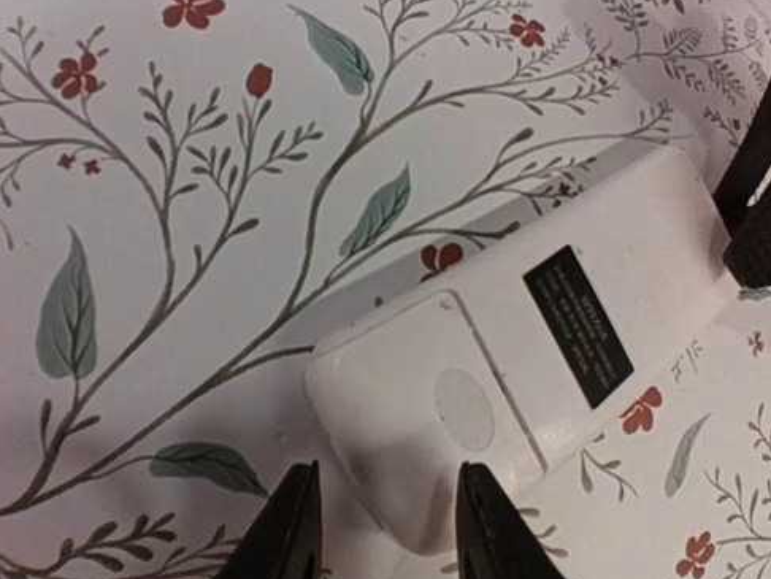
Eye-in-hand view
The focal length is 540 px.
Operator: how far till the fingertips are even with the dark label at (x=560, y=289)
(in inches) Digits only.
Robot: 1.6
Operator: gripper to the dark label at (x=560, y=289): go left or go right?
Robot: right
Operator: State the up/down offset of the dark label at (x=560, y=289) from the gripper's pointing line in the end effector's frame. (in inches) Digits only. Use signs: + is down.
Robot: -0.8
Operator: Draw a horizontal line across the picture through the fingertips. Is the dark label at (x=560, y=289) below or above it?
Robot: above
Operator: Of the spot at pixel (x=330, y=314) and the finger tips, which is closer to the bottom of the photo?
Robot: the finger tips
